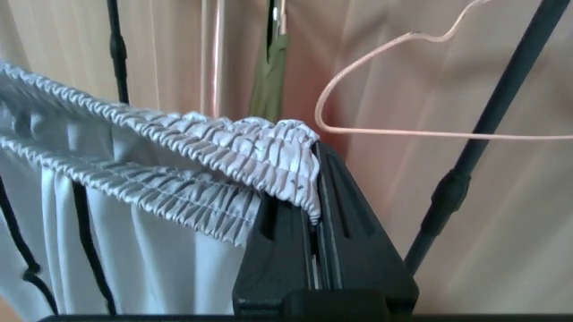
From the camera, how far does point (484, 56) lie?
45.9 cm

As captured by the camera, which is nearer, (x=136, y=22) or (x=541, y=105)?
(x=541, y=105)

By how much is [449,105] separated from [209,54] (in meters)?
0.497

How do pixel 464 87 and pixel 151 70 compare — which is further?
pixel 151 70

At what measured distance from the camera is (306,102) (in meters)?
0.614

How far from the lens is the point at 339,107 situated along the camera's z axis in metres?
0.594

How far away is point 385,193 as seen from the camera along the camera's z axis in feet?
2.109

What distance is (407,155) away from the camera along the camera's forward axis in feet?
1.903

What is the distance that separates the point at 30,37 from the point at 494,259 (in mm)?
1352

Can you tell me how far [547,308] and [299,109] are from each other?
72.4 centimetres

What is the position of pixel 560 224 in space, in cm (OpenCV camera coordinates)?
(53.4, 12.3, 55.2)

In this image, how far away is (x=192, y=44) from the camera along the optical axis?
66.7 cm

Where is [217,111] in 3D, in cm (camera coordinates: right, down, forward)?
(-16.4, -12.0, 70.2)

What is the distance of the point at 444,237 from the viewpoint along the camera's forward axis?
2.126 ft

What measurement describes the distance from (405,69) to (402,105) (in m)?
0.066

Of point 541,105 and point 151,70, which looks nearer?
point 541,105

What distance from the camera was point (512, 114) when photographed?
482 mm

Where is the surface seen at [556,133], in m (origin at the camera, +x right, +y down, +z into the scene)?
(0.459, -0.046, 0.481)

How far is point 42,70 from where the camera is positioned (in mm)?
863

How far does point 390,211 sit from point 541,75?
0.366 meters

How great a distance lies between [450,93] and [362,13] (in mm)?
209
